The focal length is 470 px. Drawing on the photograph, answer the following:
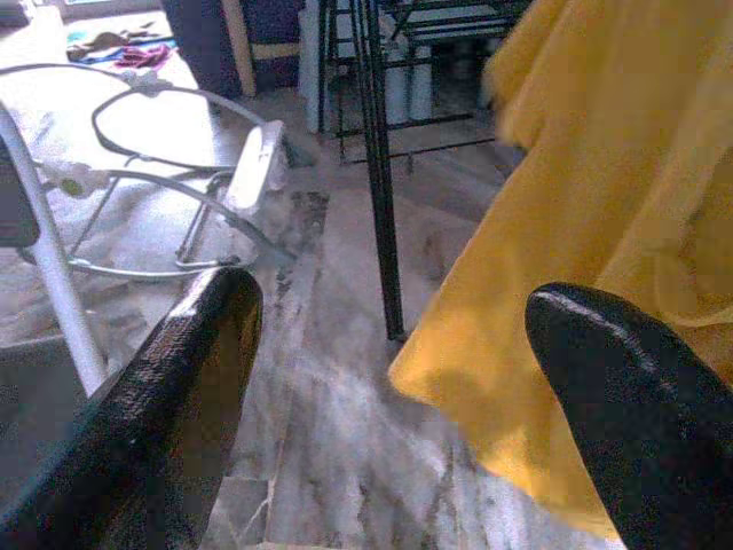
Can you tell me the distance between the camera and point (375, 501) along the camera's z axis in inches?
29.95

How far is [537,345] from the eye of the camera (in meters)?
0.099

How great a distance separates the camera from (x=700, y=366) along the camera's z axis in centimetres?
6.5

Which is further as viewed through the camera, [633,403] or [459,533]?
[459,533]

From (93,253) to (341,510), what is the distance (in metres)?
0.832

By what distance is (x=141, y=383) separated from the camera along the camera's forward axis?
0.062 meters

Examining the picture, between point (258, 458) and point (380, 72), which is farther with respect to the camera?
point (258, 458)

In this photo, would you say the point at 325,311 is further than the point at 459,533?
Yes

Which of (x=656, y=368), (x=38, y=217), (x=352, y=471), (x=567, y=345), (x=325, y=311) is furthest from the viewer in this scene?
(x=325, y=311)

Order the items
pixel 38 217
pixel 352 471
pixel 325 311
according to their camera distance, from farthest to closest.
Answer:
pixel 325 311 → pixel 352 471 → pixel 38 217

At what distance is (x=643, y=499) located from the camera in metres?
0.067

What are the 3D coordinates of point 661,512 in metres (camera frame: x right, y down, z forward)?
(0.040, 0.033, 0.064)

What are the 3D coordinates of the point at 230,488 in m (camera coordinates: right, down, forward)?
(-0.232, 0.359, 0.771)

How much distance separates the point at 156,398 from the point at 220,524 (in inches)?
31.69

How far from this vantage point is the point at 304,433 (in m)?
0.834

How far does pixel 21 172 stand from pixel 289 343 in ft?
2.124

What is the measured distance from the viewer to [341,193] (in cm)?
126.3

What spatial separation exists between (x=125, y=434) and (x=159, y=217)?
4.159 ft

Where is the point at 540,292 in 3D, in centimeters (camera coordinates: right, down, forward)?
(3.4, 0.4, 9.5)

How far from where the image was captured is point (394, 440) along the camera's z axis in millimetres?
827

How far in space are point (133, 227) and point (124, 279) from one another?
0.181 metres

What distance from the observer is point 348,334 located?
974mm

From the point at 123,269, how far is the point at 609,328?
1174mm
